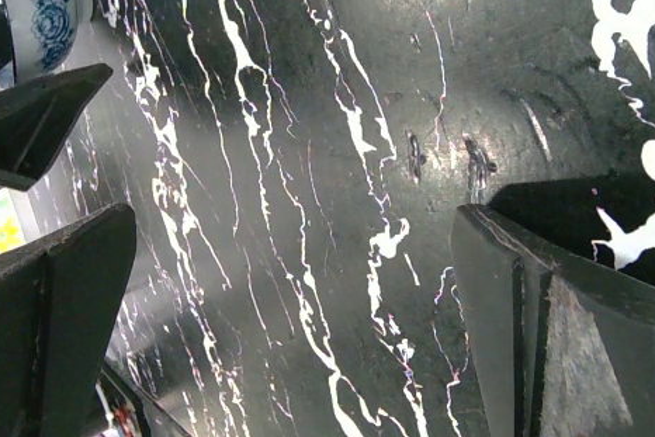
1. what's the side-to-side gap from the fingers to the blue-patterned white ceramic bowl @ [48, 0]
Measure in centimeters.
In the left-right direction, the blue-patterned white ceramic bowl @ [48, 0] is displaced from the claw by 13.6 centimeters to the left.
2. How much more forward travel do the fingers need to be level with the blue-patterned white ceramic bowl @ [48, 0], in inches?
Ignoring sideways offset, the blue-patterned white ceramic bowl @ [48, 0] is ahead of the fingertips along the gripper's axis by 6.7 inches.
